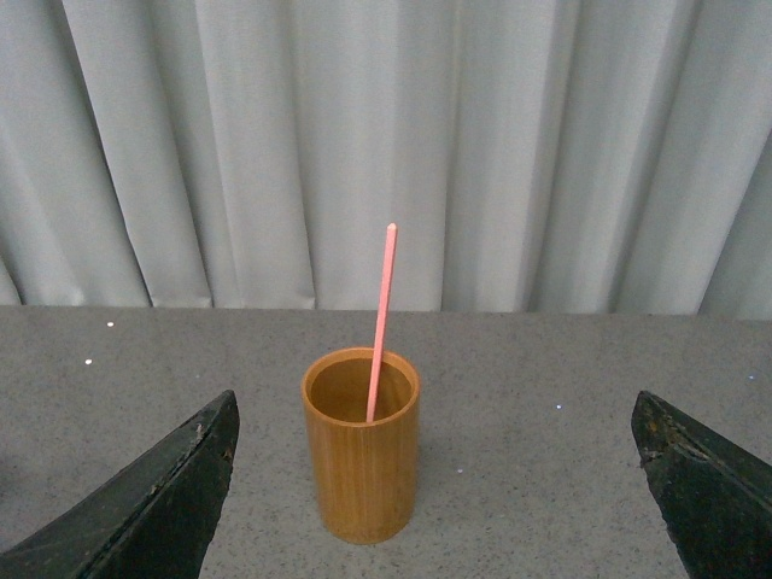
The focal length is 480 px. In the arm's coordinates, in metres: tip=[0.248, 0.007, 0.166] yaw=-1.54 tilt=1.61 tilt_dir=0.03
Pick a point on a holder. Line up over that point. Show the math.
Holder: at (361, 446)
Going straight down, the gripper lands: below the image
Error right in the image ≈ -0.030 m
Error up in the image ≈ 0.153 m
Image right, in the arm's axes = (cos(yaw), sin(yaw)) = (cos(-1.54), sin(-1.54)) = (0.031, -1.000)
Image up, in the arm's axes = (-sin(yaw), cos(yaw)) = (1.000, 0.031)
Move = error right × image right + error up × image up = -0.030 × (0.031, -1.000) + 0.153 × (1.000, 0.031) = (0.152, 0.035) m
Goal = tip + move = (0.248, 0.007) + (0.152, 0.035) = (0.400, 0.042) m
Distance to move = √(0.152² + 0.035²) = 0.156 m
Lined up already (within 0.02 m)? 0.156 ≥ 0.02, so no
